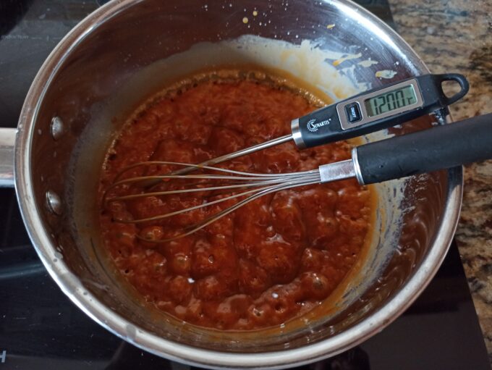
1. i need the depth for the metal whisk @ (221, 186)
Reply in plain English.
Estimated at 35.4 centimeters.
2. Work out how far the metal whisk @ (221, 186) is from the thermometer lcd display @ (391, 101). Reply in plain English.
It's about 9.9 centimeters.
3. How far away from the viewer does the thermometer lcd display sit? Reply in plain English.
The camera is 31.6 centimeters from the thermometer lcd display.
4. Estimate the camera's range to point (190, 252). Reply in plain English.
I'd say 35.1 centimeters.
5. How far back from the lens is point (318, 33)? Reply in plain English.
About 38.0 centimeters.
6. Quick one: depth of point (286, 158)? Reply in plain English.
Roughly 37.7 centimeters from the viewpoint.
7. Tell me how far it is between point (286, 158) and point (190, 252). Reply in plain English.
~7.7 centimeters
